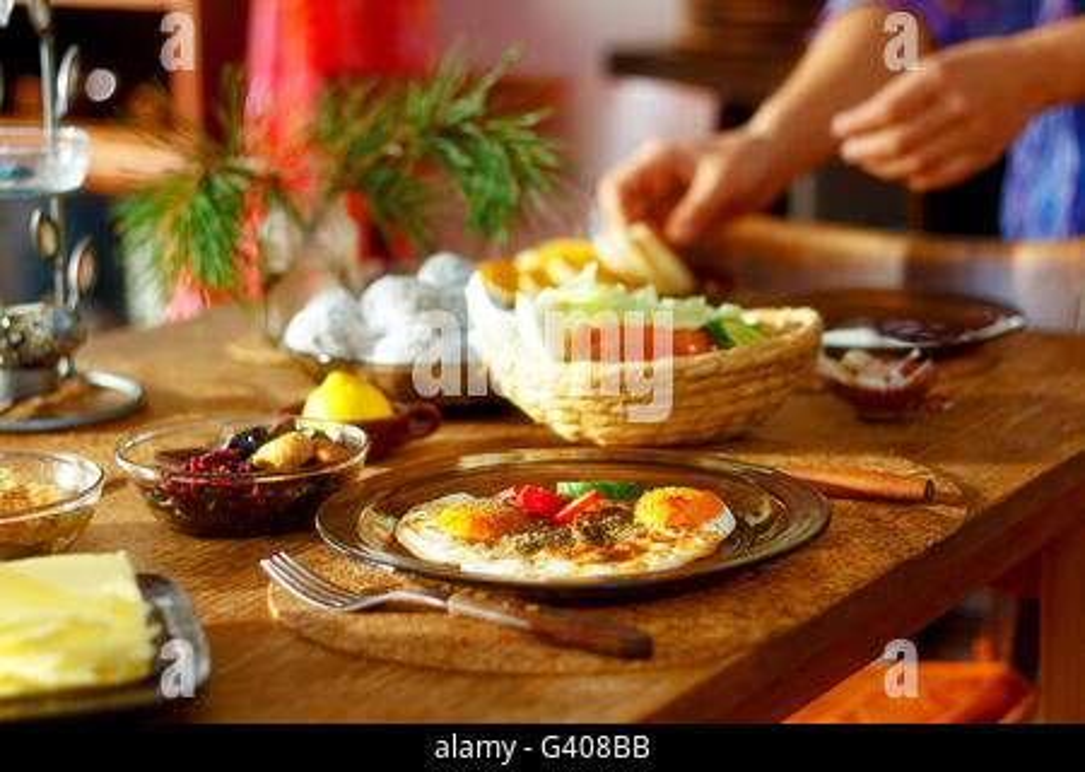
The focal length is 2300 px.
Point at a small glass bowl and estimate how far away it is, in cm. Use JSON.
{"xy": [237, 488], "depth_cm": 121.9}
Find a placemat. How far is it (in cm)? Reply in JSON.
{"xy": [659, 618], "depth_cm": 111.7}
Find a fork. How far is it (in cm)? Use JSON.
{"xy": [464, 606], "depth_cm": 110.0}
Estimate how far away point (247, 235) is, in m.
1.678
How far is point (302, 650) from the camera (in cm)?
109.4
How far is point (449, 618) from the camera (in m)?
1.118
